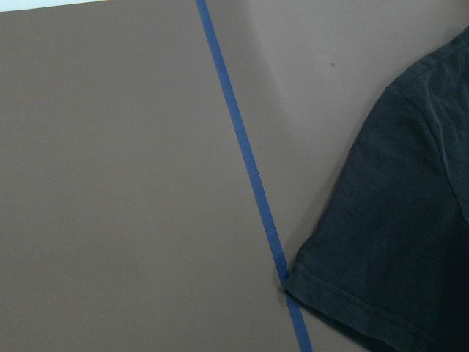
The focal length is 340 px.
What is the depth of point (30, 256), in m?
0.266
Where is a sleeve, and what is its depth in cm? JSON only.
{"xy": [370, 269], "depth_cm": 30.2}
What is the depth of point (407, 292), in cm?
30.0
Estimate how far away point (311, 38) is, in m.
0.371
